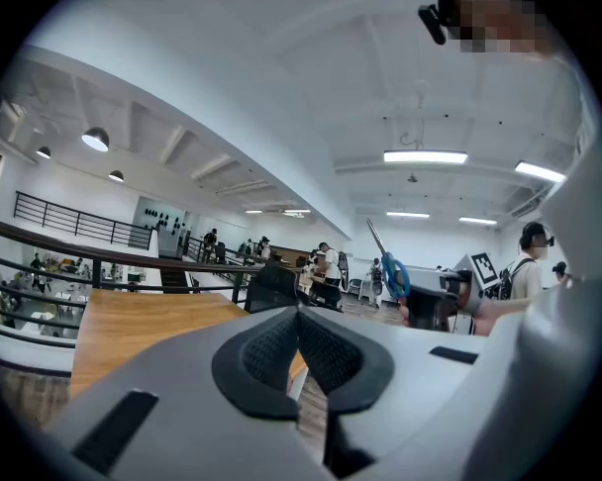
[INFO] point (303, 120) compared to point (356, 339), nearer: point (356, 339)
[INFO] more distant: point (191, 118) or the scissors: point (191, 118)
